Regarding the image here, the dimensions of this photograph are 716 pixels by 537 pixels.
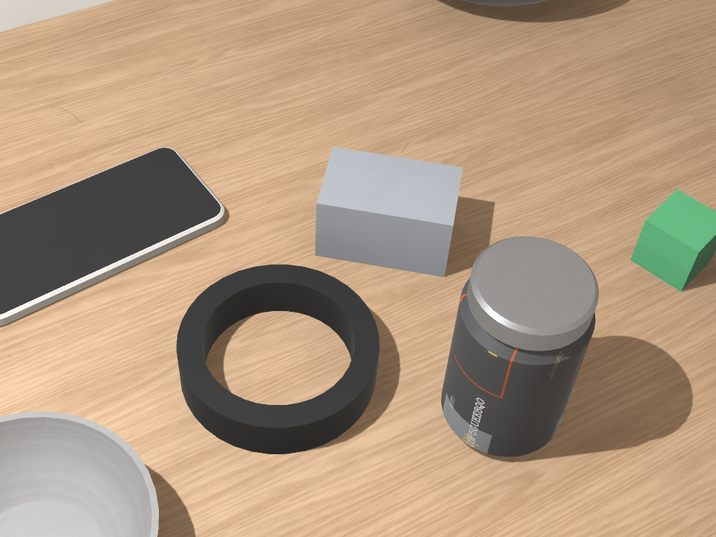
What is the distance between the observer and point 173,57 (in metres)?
0.705

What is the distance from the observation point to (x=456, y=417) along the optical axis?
51.0cm

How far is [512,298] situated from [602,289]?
15.7 centimetres

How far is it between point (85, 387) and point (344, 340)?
13.4 cm

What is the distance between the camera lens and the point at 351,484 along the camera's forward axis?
1.657 ft

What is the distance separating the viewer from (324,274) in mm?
558

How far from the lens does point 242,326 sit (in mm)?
563

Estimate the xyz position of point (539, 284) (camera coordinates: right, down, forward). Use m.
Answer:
(0.078, 0.007, 0.457)

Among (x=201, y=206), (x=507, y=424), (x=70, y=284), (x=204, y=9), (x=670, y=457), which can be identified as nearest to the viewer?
(x=507, y=424)

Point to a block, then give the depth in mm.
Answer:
(387, 211), 564 mm

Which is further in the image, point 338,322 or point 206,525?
point 338,322

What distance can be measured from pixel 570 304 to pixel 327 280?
15.0cm

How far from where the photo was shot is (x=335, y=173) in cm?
58.1

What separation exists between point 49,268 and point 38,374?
0.210 feet

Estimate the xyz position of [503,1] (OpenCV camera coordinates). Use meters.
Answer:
(0.098, -0.181, 0.716)

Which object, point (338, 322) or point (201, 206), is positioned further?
point (201, 206)

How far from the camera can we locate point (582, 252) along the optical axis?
61.0cm

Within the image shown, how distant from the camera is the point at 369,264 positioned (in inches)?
23.43
